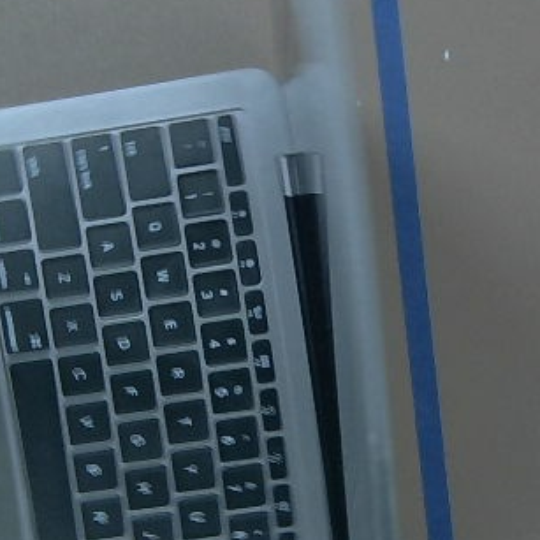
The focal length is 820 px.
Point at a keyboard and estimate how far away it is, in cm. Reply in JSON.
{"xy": [127, 275], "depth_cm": 30.5}
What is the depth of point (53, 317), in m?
0.306
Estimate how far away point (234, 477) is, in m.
0.315
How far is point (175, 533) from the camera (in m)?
0.315
